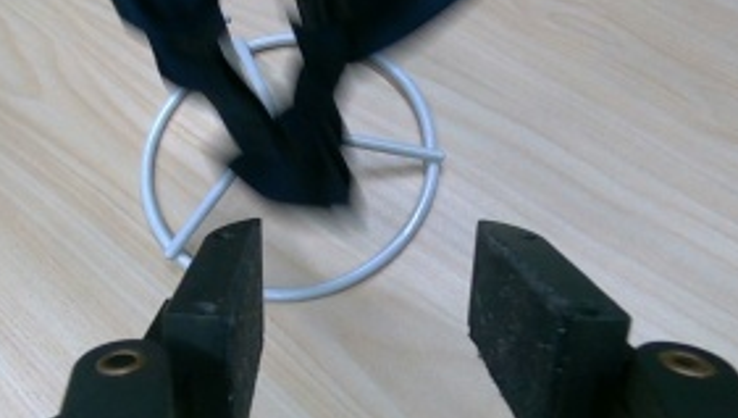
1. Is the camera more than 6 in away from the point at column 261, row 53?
Yep.
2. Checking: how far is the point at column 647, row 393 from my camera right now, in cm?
6.8 cm.
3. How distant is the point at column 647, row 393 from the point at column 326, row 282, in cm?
17.0 cm.
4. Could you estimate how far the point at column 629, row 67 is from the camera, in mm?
274 mm.
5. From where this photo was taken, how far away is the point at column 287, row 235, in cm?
24.3 cm.
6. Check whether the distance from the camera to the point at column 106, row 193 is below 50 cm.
Yep.
